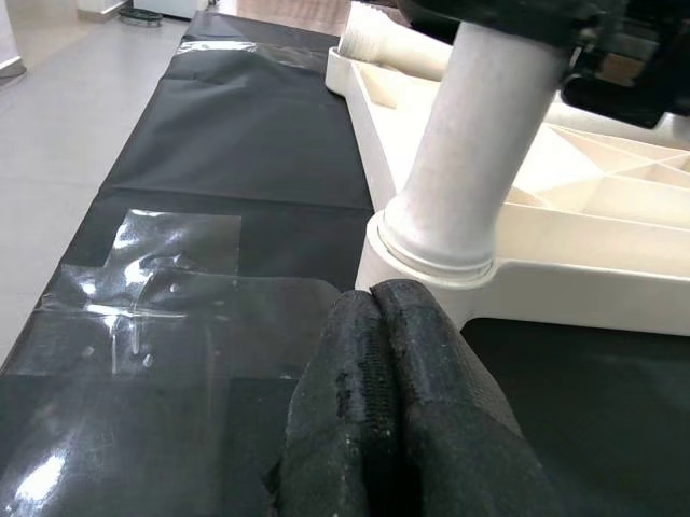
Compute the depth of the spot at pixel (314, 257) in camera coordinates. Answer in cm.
~23.4 centimeters
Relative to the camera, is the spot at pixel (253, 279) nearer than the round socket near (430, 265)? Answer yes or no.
No
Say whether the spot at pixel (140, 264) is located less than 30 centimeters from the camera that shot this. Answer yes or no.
Yes
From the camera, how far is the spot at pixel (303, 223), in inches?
~10.2 inches
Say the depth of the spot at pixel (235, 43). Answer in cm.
~52.6 centimeters
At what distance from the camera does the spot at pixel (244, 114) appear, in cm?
~36.8 centimeters
